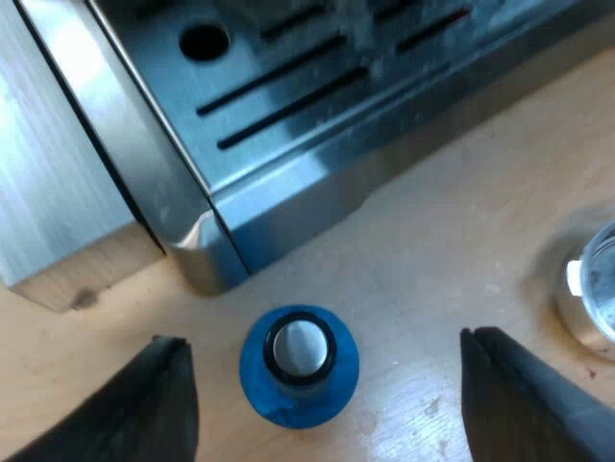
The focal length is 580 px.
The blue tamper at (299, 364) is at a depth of 18.6 cm.
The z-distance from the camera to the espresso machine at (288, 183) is 21.7 cm.
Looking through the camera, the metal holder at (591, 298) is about 23.0 cm away.
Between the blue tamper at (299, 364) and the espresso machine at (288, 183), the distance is 6.9 cm.
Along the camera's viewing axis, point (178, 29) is 22.7 cm out.
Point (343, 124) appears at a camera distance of 22.1 cm.
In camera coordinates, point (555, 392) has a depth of 8.8 cm.
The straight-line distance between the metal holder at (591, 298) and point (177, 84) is 18.0 cm.
